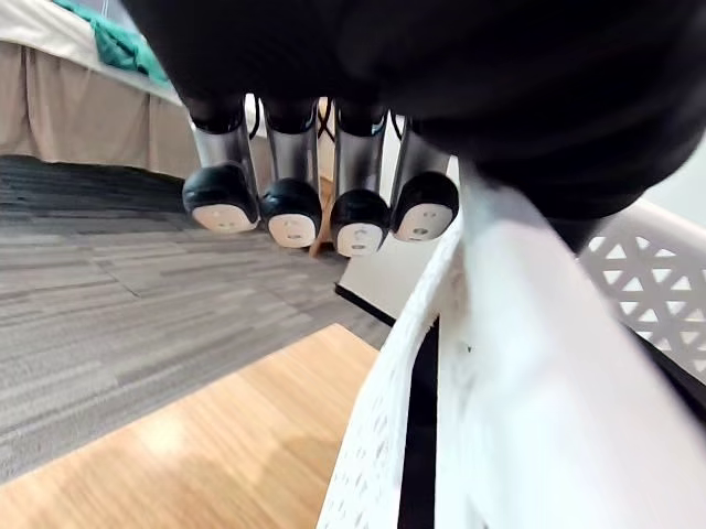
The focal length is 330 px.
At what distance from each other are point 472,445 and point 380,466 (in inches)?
1.07

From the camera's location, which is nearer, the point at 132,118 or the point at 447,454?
the point at 447,454

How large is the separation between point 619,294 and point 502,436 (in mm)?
193

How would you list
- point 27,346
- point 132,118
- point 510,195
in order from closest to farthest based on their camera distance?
point 510,195
point 27,346
point 132,118

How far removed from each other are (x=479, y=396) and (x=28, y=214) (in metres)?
1.696

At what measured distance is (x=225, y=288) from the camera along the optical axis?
4.304 feet

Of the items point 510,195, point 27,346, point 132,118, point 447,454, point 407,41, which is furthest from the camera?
point 132,118

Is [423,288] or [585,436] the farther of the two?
[423,288]

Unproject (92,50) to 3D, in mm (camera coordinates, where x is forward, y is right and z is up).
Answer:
(958, -784, 661)

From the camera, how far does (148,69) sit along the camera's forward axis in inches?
42.73

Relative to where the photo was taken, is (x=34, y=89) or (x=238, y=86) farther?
(x=34, y=89)

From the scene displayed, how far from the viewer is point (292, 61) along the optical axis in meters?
0.046

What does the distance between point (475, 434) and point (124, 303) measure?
3.821 ft

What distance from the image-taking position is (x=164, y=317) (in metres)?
0.995

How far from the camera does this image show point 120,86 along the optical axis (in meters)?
1.013

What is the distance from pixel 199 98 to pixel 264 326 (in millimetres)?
1181

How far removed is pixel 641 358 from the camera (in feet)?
0.164

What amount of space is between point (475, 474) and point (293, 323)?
1269 mm

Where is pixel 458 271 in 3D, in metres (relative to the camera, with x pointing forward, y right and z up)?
(0.090, 0.026, 0.001)

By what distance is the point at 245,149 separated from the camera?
0.103 m

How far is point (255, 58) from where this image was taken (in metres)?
0.046

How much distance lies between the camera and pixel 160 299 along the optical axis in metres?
1.071

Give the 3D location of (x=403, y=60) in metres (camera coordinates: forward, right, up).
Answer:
(0.043, 0.005, 0.028)
